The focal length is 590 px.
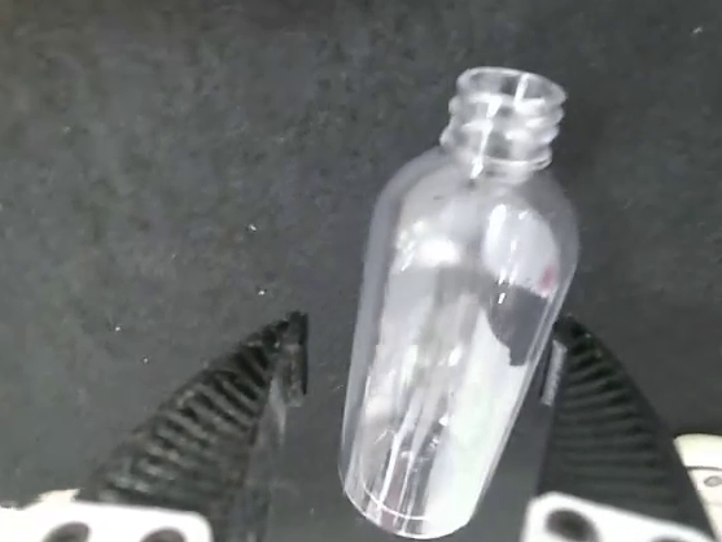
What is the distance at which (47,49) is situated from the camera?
0.13m

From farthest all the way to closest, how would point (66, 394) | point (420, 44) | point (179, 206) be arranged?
point (66, 394), point (179, 206), point (420, 44)

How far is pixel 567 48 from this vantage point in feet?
0.37

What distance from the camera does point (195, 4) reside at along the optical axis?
119 mm

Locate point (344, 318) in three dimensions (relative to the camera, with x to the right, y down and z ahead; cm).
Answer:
(-0.5, 1.3, 16.1)

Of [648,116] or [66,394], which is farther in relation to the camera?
[66,394]

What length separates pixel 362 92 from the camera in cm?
12.5

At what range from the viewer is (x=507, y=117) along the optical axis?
112mm

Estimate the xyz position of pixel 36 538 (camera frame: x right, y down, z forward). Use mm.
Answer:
(-41, 34, 75)

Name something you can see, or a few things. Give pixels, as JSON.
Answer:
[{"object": "clear bottle", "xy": [462, 341]}]

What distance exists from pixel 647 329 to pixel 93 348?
157 mm

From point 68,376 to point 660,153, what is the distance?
181 mm

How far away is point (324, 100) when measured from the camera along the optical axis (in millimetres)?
127

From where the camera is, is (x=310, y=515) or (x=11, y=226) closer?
(x=11, y=226)

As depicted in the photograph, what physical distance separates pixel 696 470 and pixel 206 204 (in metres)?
0.15

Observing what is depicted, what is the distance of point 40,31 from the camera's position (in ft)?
0.42

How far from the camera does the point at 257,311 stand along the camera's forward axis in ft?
0.54

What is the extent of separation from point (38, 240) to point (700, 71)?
0.16 meters
